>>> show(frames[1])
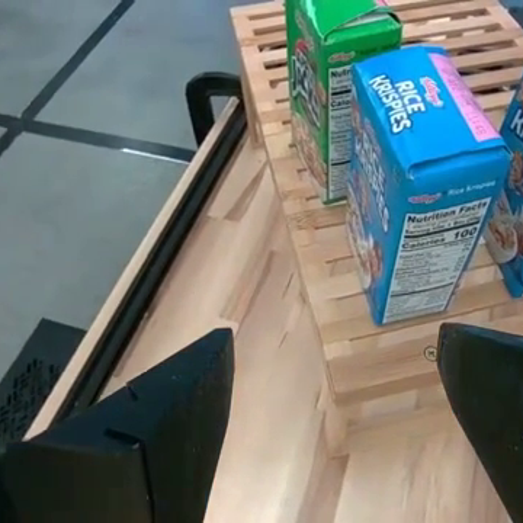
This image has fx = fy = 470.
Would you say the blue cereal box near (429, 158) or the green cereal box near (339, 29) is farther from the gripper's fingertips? green cereal box
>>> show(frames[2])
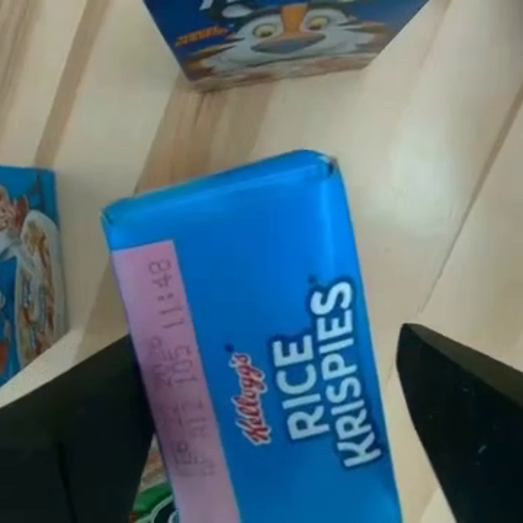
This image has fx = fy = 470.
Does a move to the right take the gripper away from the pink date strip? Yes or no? yes
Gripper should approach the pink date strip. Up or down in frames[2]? up
